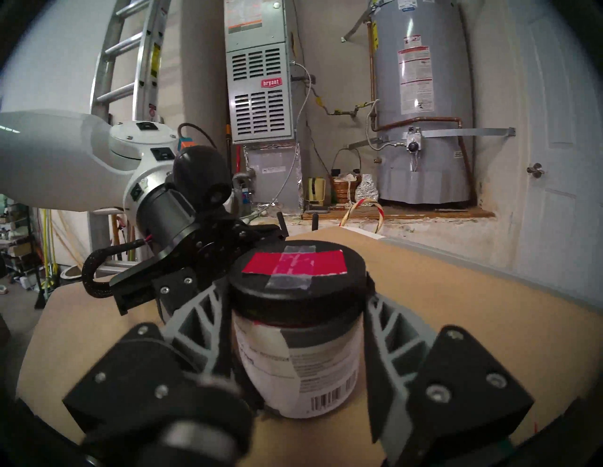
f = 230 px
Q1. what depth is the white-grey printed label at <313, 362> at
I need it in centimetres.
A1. 9.6

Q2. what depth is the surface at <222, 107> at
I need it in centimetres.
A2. 161.9

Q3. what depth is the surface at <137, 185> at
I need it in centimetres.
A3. 20.1

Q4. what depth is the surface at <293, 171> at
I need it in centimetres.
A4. 142.1

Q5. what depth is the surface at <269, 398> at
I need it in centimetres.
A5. 11.0

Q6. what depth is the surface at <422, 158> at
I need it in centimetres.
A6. 125.2

